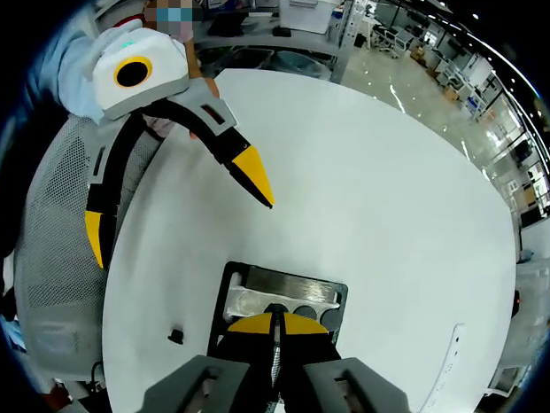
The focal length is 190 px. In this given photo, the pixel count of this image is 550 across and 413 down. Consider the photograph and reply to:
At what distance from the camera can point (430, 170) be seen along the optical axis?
0.267 meters

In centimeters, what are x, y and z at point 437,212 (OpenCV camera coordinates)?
(28.4, 0.3, 23.4)

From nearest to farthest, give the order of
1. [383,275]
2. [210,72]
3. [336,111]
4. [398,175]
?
[383,275] < [398,175] < [336,111] < [210,72]

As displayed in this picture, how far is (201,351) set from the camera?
0.494ft

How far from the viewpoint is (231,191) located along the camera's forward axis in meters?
0.223

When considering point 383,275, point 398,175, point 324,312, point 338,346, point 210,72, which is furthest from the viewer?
point 210,72

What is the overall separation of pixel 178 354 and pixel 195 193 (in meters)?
0.203

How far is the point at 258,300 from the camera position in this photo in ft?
0.448

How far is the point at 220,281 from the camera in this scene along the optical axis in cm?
18.4

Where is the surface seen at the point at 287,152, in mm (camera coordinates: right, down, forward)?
(17, -74, 249)

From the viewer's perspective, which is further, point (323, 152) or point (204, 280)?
point (323, 152)

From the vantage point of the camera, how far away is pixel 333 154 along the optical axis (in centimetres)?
25.4

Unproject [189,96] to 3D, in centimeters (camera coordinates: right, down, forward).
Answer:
(-6.4, -8.5, 11.3)

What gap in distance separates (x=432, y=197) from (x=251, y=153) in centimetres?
31.6

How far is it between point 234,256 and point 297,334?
0.132 m

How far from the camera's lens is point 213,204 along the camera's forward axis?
0.709ft

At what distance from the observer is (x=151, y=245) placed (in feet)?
0.631

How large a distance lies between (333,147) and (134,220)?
303mm

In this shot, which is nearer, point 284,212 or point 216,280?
point 216,280

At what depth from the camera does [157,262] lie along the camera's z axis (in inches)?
7.28

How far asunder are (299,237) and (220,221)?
0.305ft

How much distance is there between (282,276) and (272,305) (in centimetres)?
3.1

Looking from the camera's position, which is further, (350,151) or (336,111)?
(336,111)
